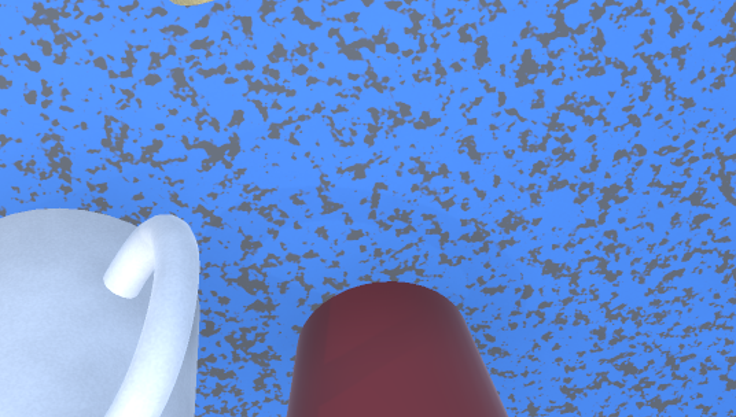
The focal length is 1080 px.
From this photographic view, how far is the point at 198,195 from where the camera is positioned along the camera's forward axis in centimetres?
29.5

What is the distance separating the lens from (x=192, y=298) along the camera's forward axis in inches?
9.17

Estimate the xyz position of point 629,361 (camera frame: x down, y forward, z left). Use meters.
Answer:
(0.050, 0.350, -0.085)

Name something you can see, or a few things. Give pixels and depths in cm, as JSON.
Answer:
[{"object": "mug", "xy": [44, 386], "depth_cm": 24.3}]

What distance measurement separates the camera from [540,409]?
0.360 meters

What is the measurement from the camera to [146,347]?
22.3 cm

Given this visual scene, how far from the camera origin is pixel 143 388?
0.220 meters

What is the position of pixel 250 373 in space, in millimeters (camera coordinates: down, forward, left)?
(51, 338, 36)

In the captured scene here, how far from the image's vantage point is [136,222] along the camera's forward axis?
11.77 inches

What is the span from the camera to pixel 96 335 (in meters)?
0.260

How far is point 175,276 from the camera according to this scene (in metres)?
0.234
